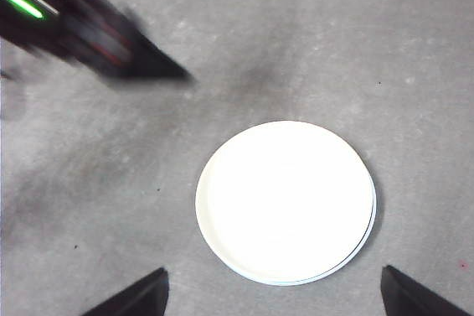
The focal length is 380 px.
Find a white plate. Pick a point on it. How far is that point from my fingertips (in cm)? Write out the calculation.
Where the fingertips would meet: pixel (277, 279), depth ~ 12.3 cm
White plate: pixel (285, 201), depth ~ 46.0 cm
Forward = object depth - fingertip depth = 46.0 - 12.3 = 33.7 cm
Right of the fingertips ~ 1.2 cm
Down from the fingertips ~ -1.3 cm
Straight-line distance = sqrt(forward**2 + right**2 + down**2) = sqrt(33.7**2 + 1.2**2 + (-1.3)**2) = 33.7 cm
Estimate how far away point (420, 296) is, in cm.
9.8
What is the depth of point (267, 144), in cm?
49.6
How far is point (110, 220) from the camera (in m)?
0.486
